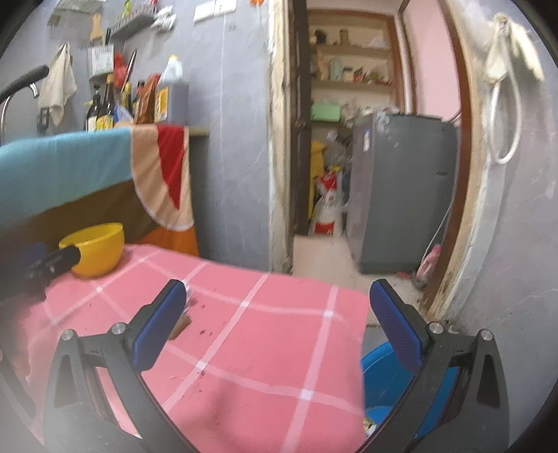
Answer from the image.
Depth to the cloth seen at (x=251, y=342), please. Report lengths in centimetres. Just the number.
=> 19.4
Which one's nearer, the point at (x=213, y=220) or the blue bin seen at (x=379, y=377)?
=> blue bin seen at (x=379, y=377)
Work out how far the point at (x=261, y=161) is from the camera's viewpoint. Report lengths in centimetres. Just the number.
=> 62.9
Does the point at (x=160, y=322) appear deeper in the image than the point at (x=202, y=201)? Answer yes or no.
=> No.
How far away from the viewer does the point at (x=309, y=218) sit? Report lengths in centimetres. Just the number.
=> 162.3
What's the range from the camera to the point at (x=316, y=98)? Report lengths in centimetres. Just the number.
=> 161.2
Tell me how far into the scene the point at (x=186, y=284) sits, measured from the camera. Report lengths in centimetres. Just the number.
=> 28.3
